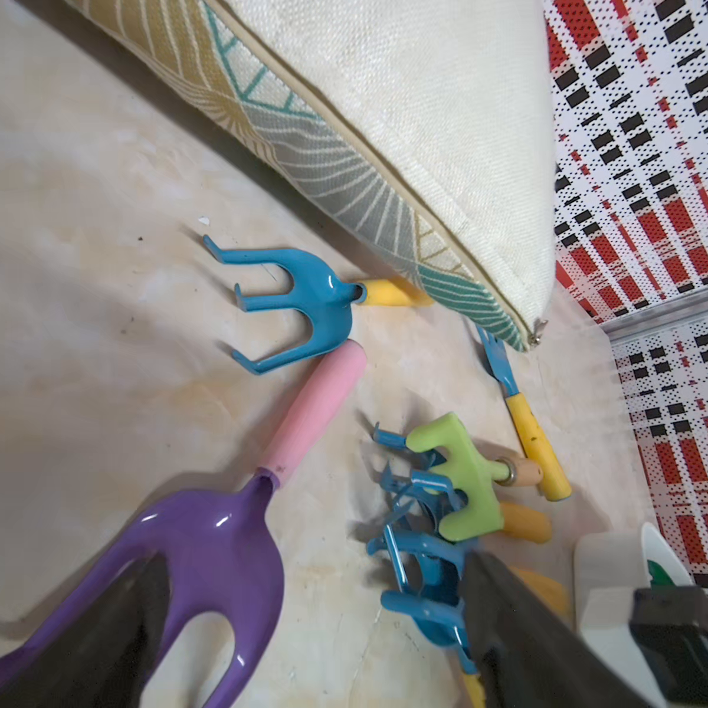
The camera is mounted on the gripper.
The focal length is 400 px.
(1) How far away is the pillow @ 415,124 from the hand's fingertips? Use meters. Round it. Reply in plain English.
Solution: The distance from the fingertips to the pillow @ 415,124 is 0.17 m.
